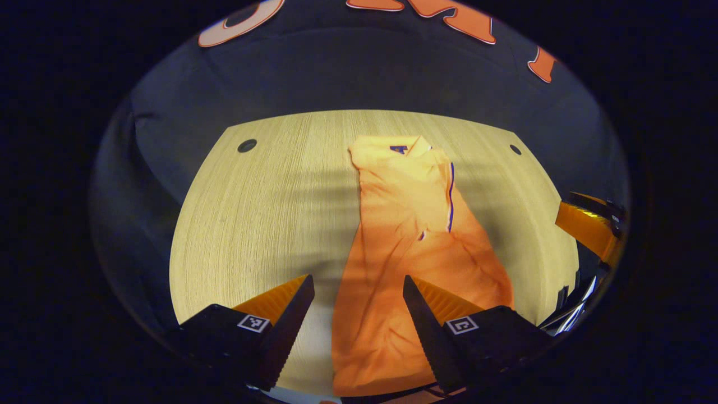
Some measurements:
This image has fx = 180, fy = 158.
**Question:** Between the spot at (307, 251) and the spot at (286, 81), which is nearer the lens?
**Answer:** The spot at (307, 251)

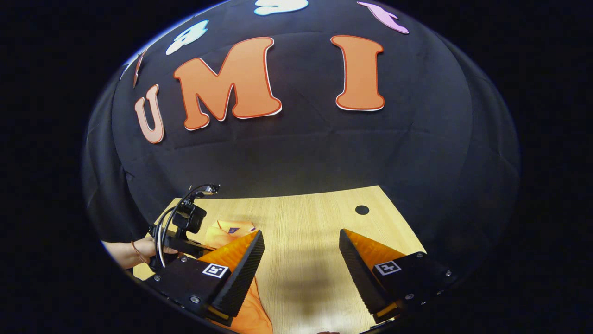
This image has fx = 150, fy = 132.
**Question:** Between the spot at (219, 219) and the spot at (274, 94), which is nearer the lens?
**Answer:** The spot at (274, 94)

